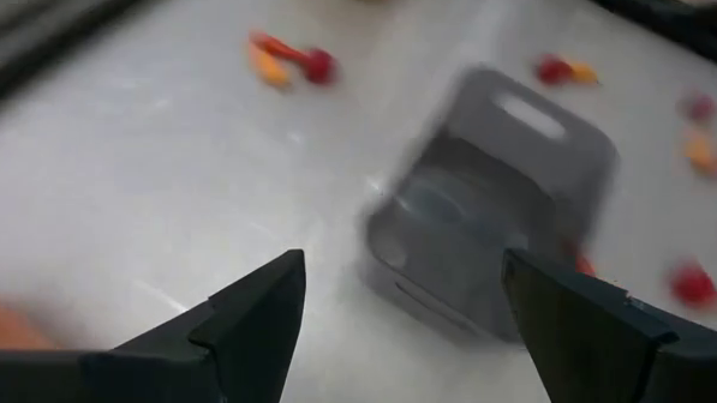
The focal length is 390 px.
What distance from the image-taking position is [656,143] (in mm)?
419

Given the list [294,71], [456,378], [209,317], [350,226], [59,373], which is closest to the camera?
[59,373]

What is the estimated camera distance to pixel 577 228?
281mm

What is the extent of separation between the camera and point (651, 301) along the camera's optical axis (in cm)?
33.4

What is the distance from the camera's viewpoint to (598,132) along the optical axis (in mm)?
303

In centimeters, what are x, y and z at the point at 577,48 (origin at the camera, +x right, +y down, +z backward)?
(26.8, -18.8, -46.9)

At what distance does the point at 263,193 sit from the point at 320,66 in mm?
136

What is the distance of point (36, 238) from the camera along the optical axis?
11.23 inches

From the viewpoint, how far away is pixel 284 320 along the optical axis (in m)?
0.088

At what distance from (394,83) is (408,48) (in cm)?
5.6

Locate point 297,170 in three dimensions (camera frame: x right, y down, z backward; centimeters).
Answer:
(-5.3, -2.7, -34.1)

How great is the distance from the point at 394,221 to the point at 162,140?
8.23 inches

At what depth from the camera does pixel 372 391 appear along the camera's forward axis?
0.273 metres

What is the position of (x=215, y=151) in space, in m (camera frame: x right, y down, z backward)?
(-0.123, -0.043, -0.337)

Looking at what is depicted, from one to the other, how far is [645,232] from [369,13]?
0.367 meters

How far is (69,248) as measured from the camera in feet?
0.938

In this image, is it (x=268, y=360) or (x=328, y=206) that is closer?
(x=268, y=360)

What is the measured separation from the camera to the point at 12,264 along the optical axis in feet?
0.904

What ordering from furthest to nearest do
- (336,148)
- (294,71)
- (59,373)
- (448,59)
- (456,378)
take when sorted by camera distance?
(448,59), (294,71), (336,148), (456,378), (59,373)

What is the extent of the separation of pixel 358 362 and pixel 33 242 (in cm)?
25.1

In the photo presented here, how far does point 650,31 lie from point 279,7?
1.583 ft

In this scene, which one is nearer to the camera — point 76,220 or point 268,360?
point 268,360

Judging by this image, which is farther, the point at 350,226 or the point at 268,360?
the point at 350,226
